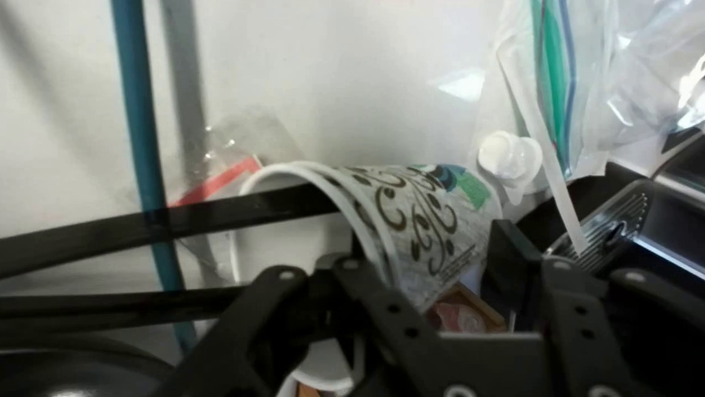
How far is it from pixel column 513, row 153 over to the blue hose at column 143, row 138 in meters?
0.210 metres
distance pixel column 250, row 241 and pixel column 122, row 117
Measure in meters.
0.072 metres
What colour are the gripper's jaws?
Black
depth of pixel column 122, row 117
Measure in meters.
0.150 metres
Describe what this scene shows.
A black gripper reaches over a cluttered pale surface, close to patterned paper cups lying on their side. Clear plastic bags and a small white cap-like piece are nearby, with a blue-green rod or tube running along the other side. Black, shiny objects are partly visible at the edge of the view.
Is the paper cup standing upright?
No, it's lying on its side.
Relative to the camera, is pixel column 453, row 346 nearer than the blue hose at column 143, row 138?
yes
